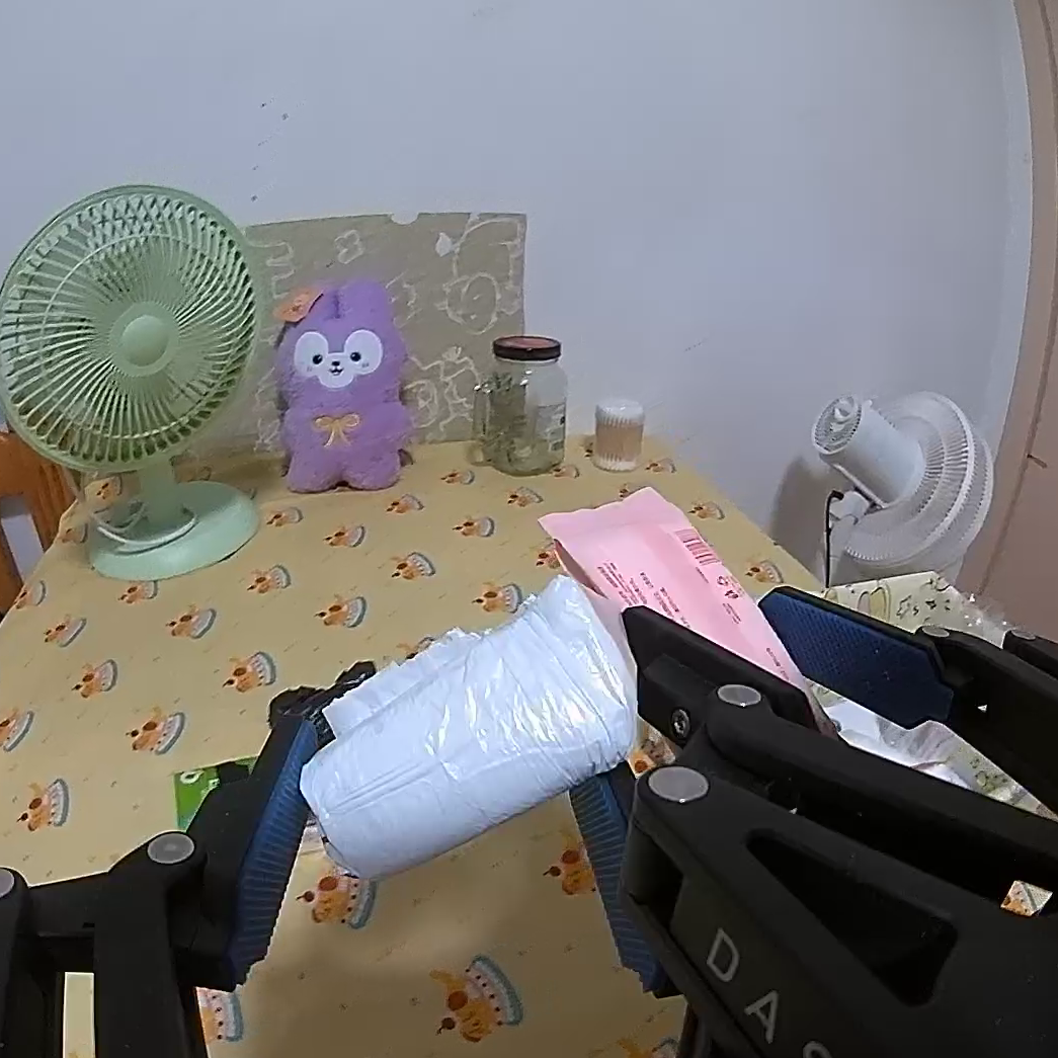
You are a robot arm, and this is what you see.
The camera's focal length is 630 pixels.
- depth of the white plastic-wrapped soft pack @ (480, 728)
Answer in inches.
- approximately 3.9 in
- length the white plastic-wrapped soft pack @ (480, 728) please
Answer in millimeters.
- approximately 58 mm
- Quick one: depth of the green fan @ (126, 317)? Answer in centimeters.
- approximately 35.6 cm
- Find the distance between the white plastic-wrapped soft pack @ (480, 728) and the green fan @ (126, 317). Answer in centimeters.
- approximately 38.8 cm
